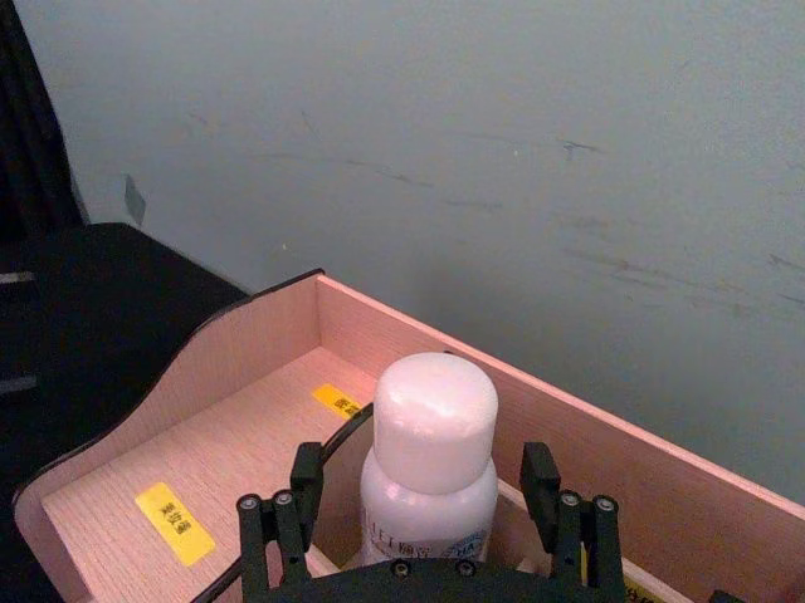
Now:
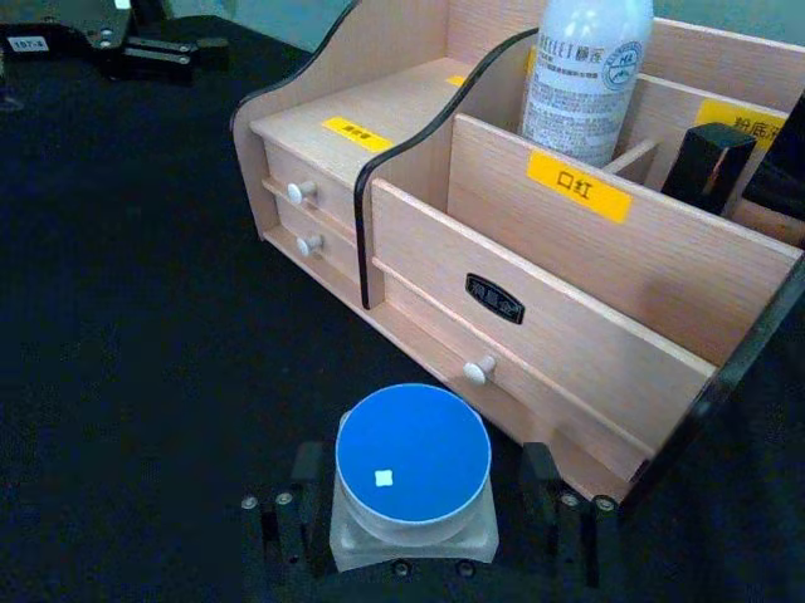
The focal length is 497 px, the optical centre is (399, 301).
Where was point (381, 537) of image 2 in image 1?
out of view
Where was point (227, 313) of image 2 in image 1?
out of view
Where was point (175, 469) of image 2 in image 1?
out of view
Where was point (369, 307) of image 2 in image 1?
out of view
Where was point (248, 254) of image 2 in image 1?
out of view
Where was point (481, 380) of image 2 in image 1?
out of view
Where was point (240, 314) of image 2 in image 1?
out of view
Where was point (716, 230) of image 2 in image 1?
out of view
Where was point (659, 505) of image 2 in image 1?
out of view
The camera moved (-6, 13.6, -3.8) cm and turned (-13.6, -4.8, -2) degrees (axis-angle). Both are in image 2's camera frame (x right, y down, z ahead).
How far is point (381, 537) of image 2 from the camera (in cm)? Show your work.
In image 1: out of view, so can't triangulate
Depth by eye ~ 16.6 cm
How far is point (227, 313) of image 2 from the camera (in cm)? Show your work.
In image 1: out of view, so can't triangulate
Depth by eye ~ 29.8 cm
